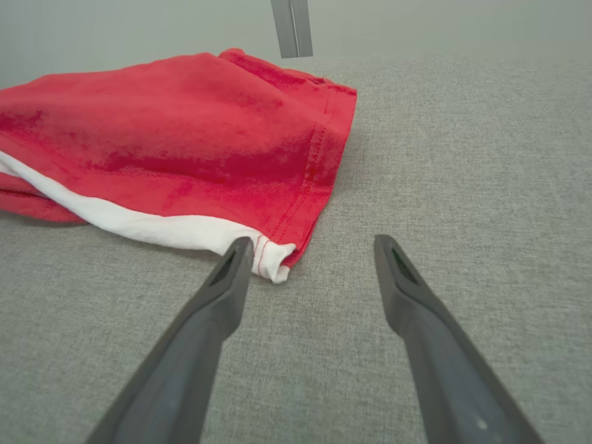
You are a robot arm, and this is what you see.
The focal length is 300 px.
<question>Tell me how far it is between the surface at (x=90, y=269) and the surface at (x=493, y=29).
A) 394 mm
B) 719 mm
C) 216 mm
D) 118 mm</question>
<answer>B</answer>
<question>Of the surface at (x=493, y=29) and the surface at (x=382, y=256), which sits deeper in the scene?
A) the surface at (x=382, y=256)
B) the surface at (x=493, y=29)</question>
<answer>B</answer>
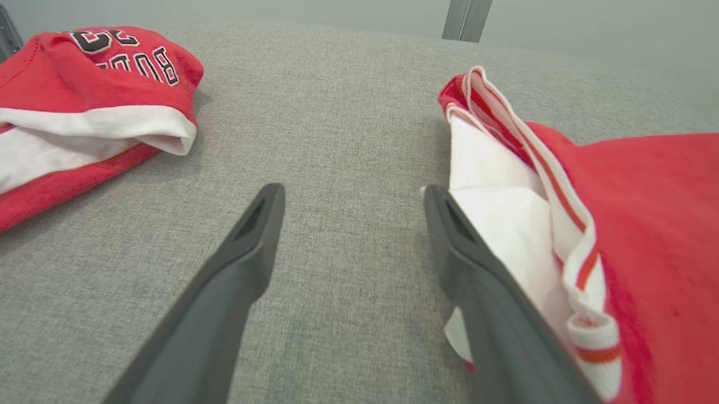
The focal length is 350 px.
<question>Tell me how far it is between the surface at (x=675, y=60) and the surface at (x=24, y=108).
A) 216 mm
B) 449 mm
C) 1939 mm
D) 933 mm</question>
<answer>D</answer>
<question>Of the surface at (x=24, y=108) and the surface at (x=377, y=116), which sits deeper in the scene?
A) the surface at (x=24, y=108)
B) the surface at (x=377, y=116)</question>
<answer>B</answer>
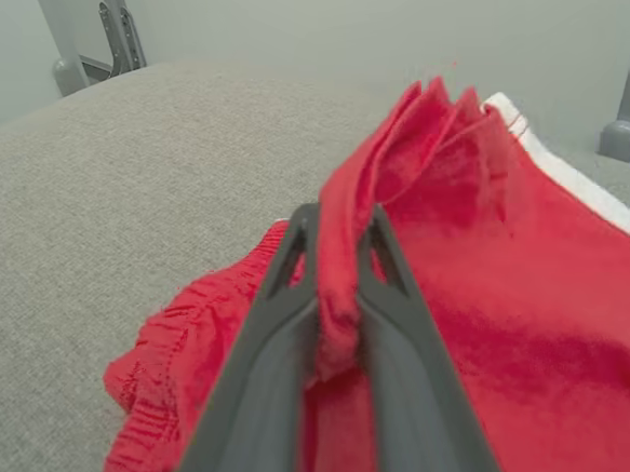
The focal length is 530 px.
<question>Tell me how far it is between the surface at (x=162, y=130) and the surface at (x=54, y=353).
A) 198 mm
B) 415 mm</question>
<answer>A</answer>
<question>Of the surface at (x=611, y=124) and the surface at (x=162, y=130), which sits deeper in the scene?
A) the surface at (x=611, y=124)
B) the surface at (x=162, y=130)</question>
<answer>A</answer>
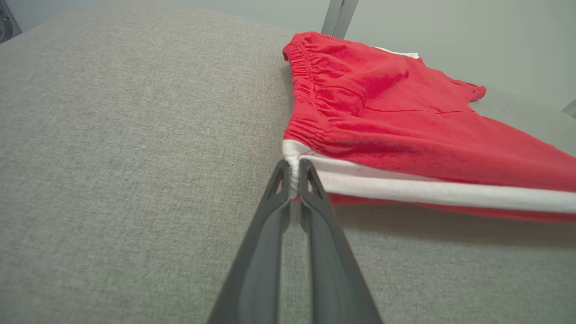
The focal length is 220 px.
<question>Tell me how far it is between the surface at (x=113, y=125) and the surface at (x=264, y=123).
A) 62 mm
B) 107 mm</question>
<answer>B</answer>
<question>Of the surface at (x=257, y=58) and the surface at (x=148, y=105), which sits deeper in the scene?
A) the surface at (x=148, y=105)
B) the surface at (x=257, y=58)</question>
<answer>B</answer>
